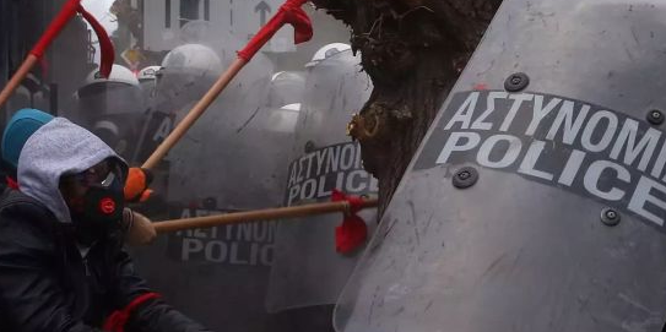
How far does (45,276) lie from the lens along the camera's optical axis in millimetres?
2751

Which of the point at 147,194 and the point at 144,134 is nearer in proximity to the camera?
the point at 147,194

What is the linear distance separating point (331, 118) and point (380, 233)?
216cm

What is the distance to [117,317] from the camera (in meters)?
3.09

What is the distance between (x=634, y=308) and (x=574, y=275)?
128mm

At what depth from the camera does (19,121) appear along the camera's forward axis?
3569 millimetres

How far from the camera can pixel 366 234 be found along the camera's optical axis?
160 inches

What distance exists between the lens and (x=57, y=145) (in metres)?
2.89

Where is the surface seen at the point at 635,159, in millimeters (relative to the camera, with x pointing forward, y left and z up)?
(2278, -590, 11)

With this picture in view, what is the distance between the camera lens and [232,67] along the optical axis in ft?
15.6

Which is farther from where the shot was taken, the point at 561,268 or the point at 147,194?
the point at 147,194

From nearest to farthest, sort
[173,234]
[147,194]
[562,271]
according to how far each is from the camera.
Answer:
[562,271] < [147,194] < [173,234]

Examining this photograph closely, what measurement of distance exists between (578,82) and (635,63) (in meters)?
0.13

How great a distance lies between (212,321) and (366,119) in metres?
2.02

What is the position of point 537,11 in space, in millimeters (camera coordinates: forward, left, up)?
(2550, -446, 336)

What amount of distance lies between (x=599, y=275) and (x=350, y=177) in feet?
7.39

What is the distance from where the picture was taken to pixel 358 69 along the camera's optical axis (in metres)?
4.55

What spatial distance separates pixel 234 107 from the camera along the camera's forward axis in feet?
17.6

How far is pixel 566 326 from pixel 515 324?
0.09 metres

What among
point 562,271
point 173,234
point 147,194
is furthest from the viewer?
point 173,234

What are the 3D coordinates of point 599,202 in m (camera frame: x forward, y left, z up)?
(2.23, -0.51, -0.07)

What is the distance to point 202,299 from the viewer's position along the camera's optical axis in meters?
5.17

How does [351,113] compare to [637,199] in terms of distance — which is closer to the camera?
[637,199]
